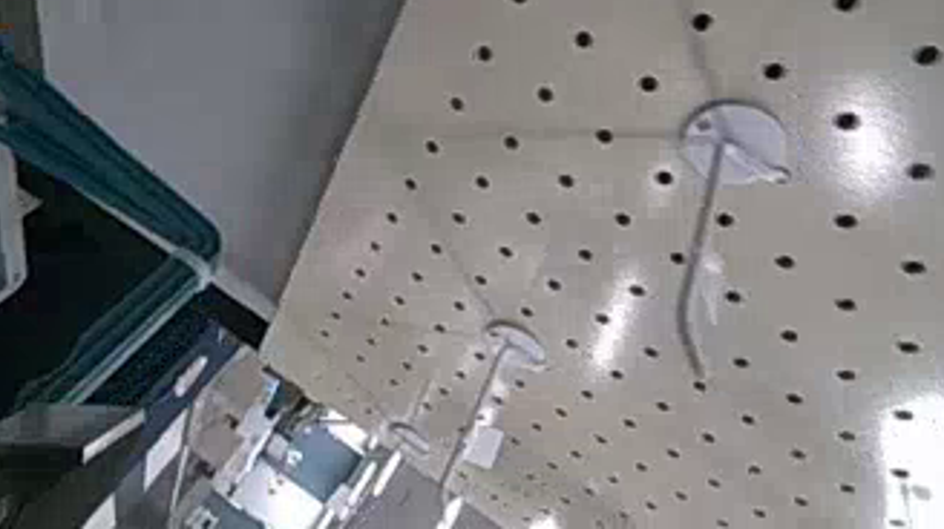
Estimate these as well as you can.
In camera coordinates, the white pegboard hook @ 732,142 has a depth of 22.3 cm.
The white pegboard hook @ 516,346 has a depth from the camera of 34.5 cm.
